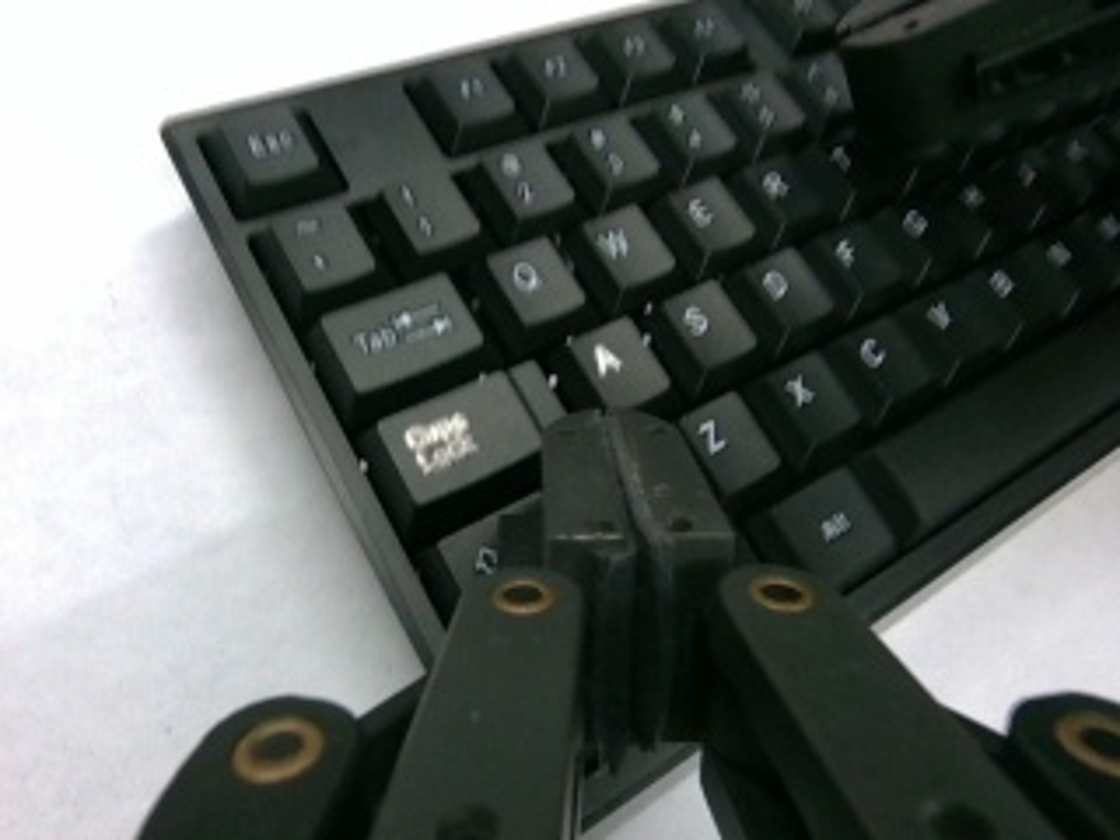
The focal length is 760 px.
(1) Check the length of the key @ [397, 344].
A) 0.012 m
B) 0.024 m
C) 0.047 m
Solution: B) 0.024 m
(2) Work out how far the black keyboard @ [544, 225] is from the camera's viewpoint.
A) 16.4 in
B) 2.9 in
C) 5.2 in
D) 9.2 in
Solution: C) 5.2 in
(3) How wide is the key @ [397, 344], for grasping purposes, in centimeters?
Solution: 1.7 cm
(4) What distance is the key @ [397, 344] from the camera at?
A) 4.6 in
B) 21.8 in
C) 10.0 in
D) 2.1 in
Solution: A) 4.6 in
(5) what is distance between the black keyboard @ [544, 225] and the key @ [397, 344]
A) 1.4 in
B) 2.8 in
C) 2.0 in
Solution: A) 1.4 in
